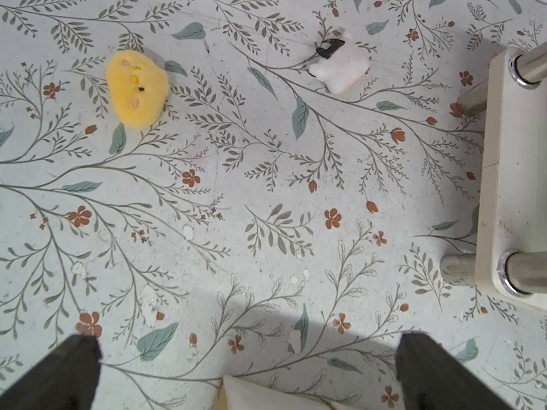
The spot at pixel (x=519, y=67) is 68 millimetres above the table.
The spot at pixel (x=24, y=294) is 0 millimetres above the table.
